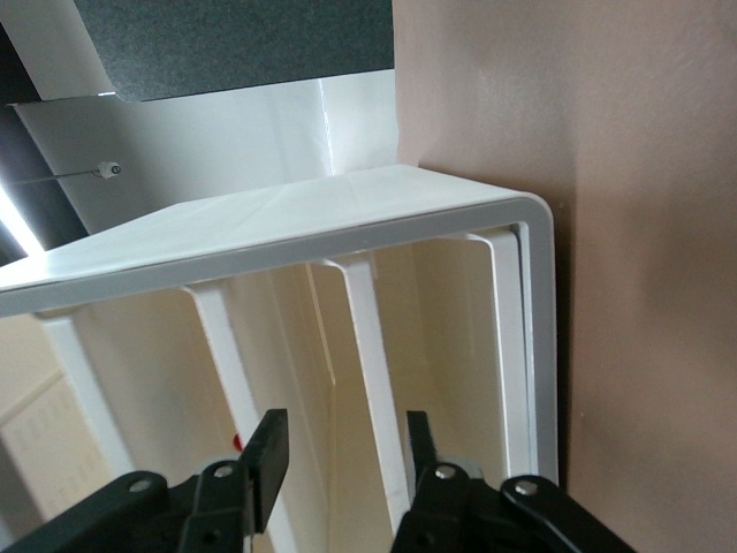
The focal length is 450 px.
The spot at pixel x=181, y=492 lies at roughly 115 mm from the camera.
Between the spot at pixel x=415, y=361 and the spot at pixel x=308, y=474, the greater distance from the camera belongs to the spot at pixel x=415, y=361.
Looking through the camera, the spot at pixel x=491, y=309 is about 226 mm away.
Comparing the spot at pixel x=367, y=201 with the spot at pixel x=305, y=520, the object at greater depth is the spot at pixel x=305, y=520.
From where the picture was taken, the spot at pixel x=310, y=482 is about 316 mm away.
